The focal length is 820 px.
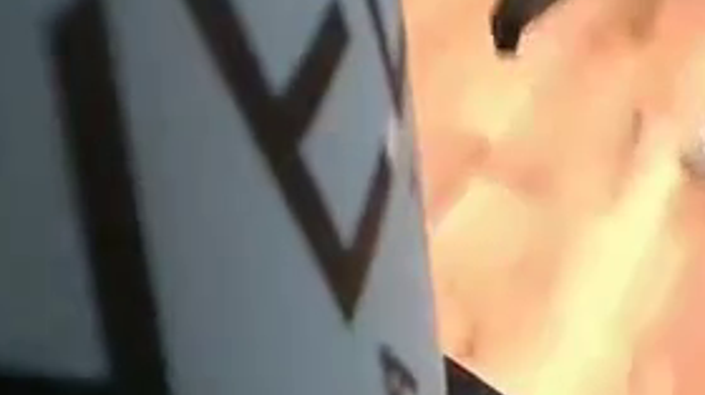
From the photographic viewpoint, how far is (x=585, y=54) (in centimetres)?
57.2

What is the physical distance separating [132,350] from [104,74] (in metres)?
0.01

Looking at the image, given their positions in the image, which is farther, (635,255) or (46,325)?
(635,255)

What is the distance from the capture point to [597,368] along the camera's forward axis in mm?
376

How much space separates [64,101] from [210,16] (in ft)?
0.04

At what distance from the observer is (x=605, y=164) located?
486 millimetres

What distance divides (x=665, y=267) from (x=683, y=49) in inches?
8.94

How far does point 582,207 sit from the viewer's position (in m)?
0.46

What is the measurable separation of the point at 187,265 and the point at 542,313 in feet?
1.20

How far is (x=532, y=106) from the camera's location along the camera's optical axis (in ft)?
1.70

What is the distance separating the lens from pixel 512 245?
427mm

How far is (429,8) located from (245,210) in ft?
1.83

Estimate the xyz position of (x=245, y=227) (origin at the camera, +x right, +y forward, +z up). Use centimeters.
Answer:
(-0.7, 4.9, -0.2)

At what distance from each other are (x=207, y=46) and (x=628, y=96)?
52.9 centimetres

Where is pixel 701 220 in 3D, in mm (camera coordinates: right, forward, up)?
(191, 462, -13)

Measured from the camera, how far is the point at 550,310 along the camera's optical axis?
0.40 m

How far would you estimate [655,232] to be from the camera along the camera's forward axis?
450mm

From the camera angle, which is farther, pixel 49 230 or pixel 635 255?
pixel 635 255

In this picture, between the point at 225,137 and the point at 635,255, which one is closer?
the point at 225,137

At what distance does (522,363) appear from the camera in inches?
14.64

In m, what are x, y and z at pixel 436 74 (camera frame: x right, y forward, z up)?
(0.053, 0.530, 0.078)
